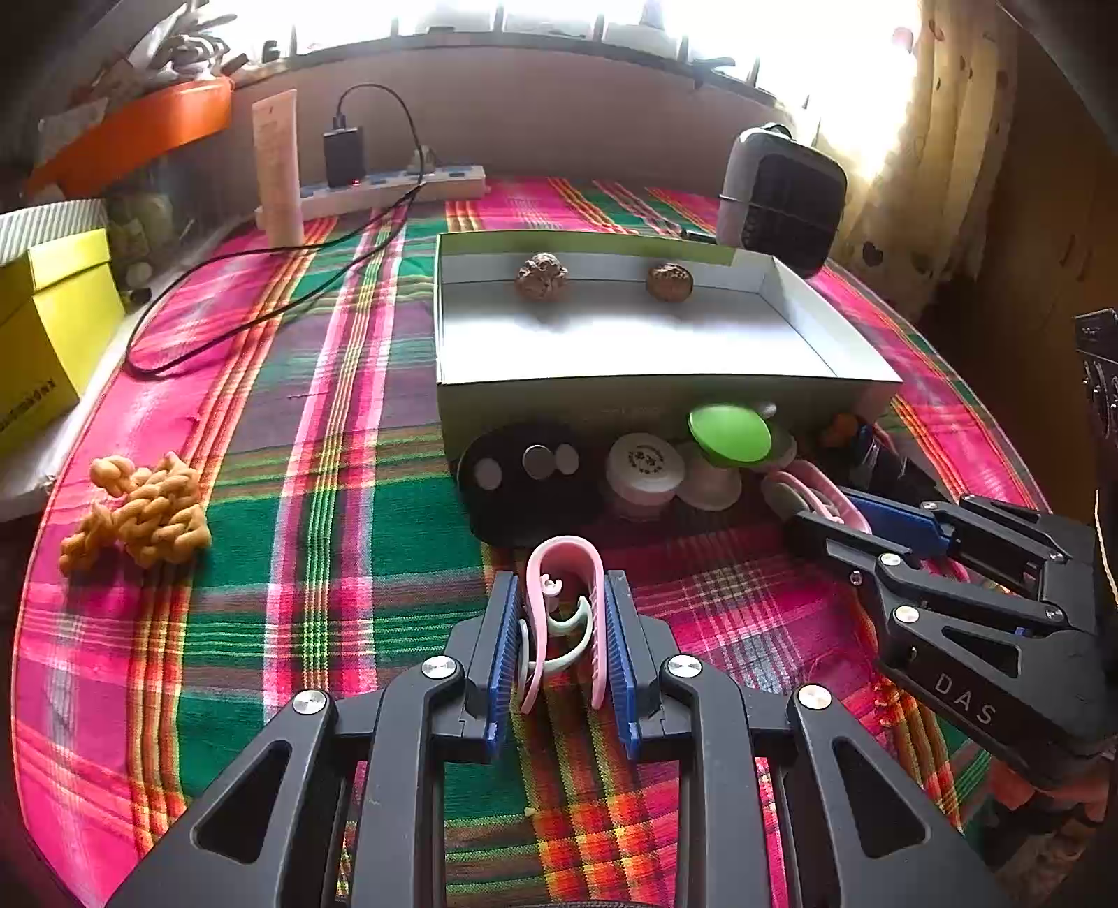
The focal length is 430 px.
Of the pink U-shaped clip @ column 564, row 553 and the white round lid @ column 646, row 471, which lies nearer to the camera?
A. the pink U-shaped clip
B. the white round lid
A
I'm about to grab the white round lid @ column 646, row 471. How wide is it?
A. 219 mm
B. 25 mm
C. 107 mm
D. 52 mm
B
